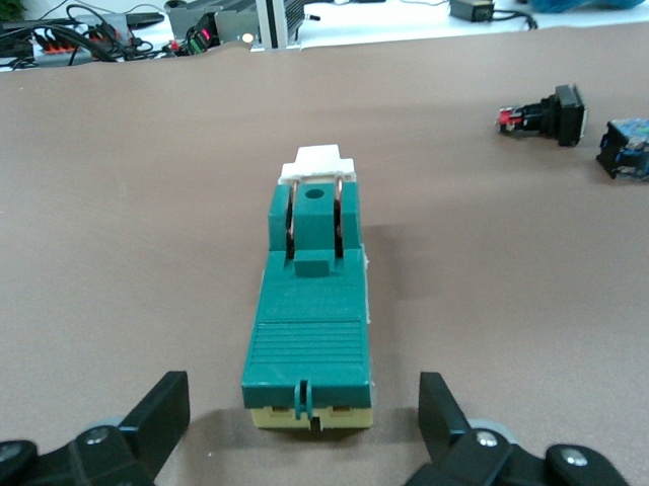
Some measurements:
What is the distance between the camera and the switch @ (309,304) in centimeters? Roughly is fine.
15cm

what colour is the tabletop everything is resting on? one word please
brown

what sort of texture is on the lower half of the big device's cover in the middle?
it has a band of fine horizontal ridges running across it.

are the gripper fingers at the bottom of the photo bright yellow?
no, the gripper fingers are black.

